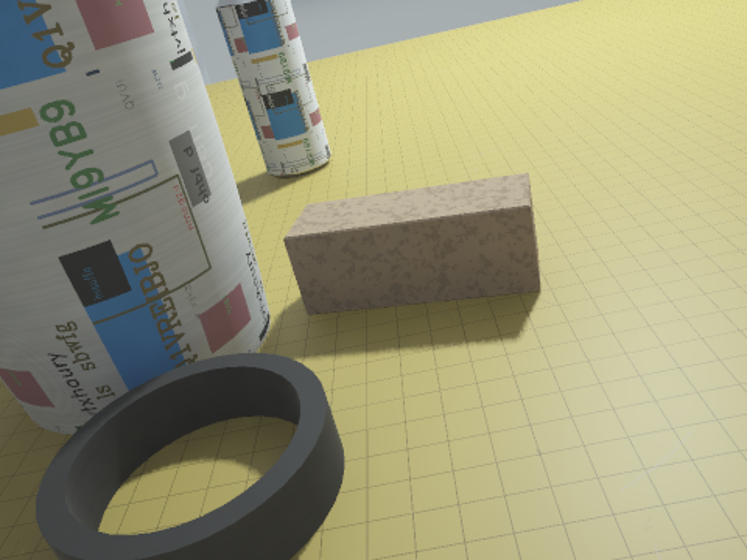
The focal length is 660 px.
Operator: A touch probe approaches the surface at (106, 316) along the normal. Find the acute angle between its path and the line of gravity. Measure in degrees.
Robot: ~87 deg.
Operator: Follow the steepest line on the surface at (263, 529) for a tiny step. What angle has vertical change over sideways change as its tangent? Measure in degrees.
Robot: ~90 deg.
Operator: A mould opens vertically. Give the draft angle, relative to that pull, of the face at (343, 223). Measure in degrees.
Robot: ~88 deg.
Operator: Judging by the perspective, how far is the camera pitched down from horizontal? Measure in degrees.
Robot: ~27 deg.
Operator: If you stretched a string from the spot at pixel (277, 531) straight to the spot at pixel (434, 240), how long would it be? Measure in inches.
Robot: ~6 inches.
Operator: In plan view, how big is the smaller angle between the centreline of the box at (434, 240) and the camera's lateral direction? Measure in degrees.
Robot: ~11 deg.
